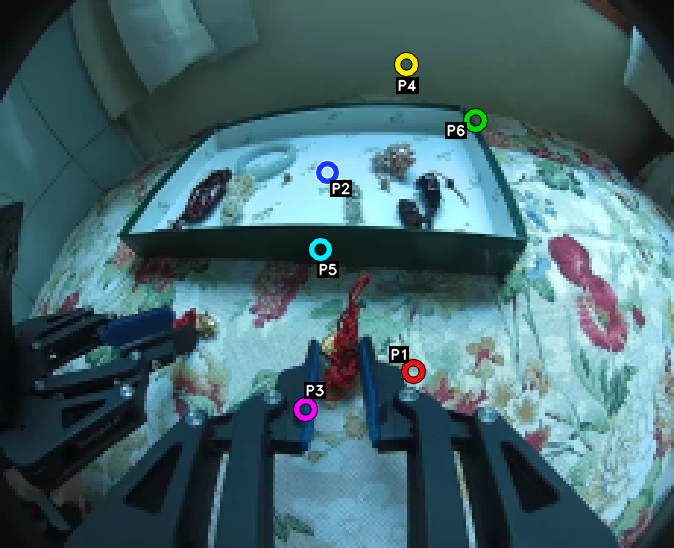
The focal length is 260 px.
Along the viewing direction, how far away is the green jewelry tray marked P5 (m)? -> roughly 0.15 meters
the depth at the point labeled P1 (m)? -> roughly 0.12 meters
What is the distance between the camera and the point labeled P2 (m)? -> roughly 0.22 meters
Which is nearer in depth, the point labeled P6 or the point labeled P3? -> the point labeled P3
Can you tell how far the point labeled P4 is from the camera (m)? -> roughly 0.35 meters
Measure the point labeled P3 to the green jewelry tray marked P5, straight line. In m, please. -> roughly 0.10 meters
